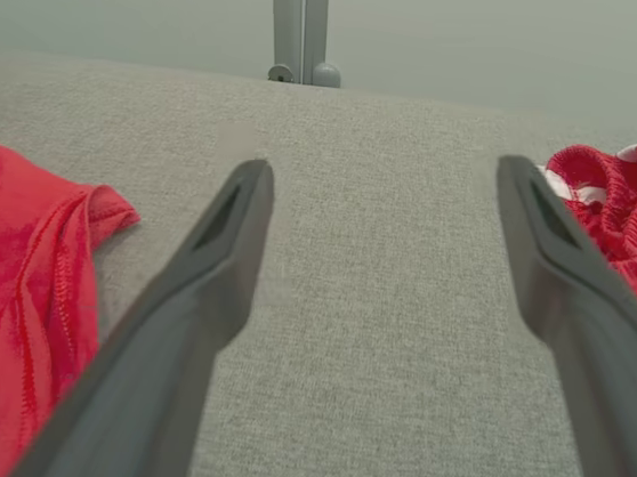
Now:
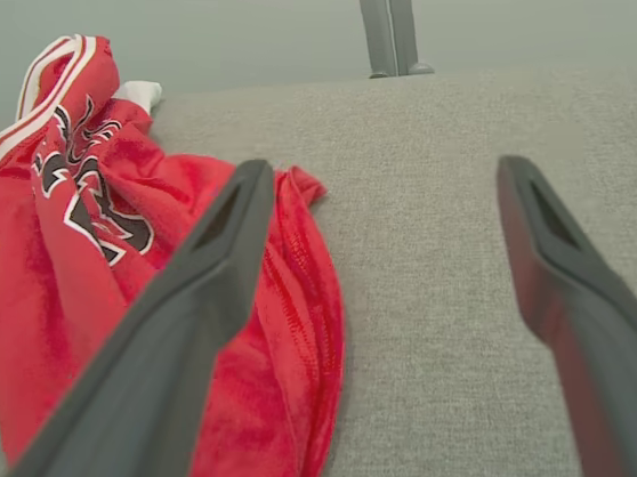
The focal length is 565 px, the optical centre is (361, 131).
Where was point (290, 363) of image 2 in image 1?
[2, 458]
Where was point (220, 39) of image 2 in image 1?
out of view
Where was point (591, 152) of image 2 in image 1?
[447, 222]
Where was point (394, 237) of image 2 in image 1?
hidden
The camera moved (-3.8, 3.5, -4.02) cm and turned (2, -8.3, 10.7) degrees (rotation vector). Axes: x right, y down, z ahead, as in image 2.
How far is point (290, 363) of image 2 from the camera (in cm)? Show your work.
Match in image 1: (2, 458)
Lens distortion: too large to triangulate
Estimated depth ≈ 22.2 cm
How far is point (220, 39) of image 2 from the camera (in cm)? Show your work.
Match in image 1: out of view, so can't triangulate
Estimated depth ≈ 85.8 cm
